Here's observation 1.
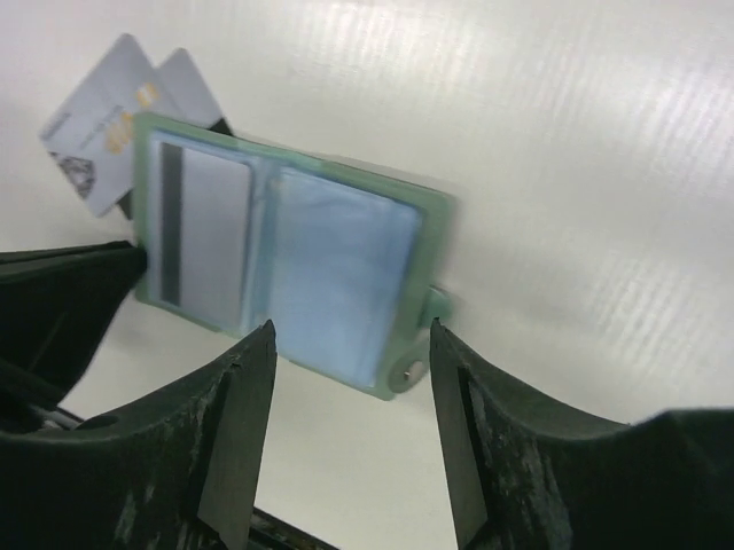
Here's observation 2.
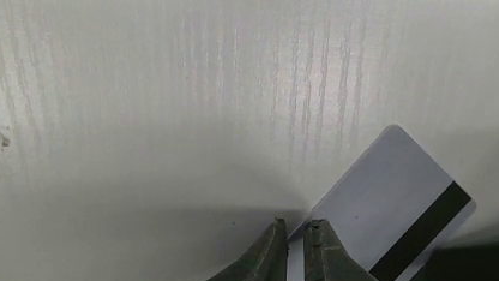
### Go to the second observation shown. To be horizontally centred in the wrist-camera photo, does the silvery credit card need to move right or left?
left

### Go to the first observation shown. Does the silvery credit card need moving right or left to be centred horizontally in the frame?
right

